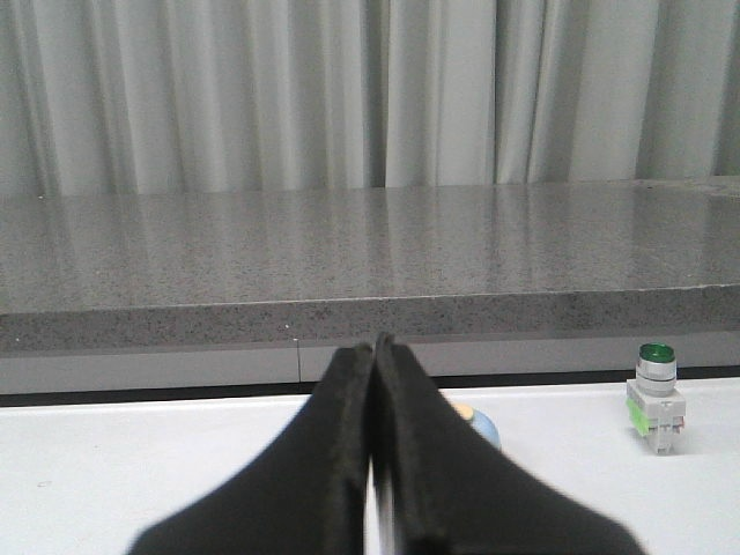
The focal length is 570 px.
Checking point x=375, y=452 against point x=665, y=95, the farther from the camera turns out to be point x=665, y=95.
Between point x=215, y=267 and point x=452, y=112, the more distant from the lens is point x=452, y=112.
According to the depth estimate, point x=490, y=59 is 1.084m from the camera.
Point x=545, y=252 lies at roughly 0.648m from the camera.
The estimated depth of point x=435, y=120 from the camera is 1.143m.
